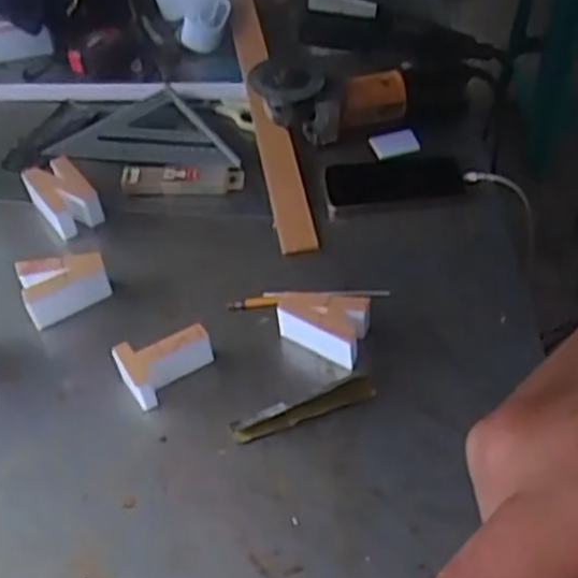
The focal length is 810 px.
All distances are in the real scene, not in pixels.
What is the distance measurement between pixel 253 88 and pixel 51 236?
0.297 meters

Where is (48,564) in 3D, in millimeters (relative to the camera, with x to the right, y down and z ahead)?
(-198, 230, 678)

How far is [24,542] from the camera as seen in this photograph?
69.6cm

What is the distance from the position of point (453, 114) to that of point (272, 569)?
620 millimetres

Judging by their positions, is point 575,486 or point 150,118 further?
point 150,118

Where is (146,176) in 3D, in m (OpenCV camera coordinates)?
(-0.168, -0.133, 1.000)

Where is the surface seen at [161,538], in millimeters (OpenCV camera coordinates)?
(-106, 210, 680)

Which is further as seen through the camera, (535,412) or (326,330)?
(326,330)

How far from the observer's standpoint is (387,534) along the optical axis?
26.05 inches

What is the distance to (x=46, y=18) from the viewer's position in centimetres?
120.5

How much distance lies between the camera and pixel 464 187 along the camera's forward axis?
0.963 metres

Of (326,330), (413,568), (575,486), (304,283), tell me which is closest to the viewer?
(575,486)

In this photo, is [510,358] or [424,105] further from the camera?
[424,105]

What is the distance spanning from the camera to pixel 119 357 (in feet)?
2.519

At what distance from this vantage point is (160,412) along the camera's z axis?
2.543 ft

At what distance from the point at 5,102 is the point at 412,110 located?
54.7 cm

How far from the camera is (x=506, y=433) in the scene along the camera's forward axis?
184 millimetres

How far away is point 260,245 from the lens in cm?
93.8

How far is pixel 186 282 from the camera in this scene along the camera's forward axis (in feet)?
2.908

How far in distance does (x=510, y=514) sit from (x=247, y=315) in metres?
0.692

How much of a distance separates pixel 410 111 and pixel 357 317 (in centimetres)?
33.8

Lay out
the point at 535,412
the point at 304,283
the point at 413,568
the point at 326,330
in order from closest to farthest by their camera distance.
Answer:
the point at 535,412, the point at 413,568, the point at 326,330, the point at 304,283

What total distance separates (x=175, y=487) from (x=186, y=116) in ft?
1.765
